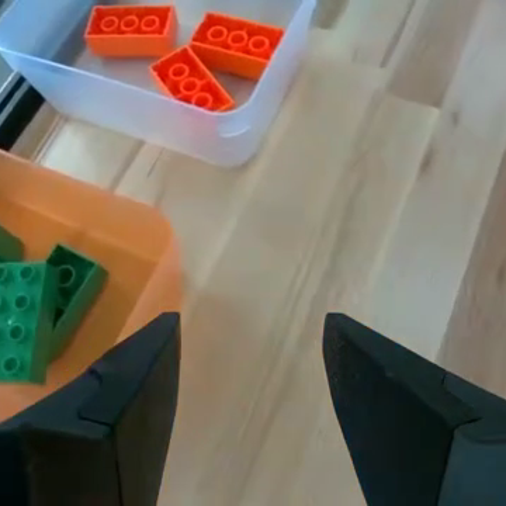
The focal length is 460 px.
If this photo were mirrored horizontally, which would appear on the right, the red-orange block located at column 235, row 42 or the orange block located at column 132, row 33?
the orange block

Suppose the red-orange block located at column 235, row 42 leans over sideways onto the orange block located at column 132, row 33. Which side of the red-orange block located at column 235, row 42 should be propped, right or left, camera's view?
left

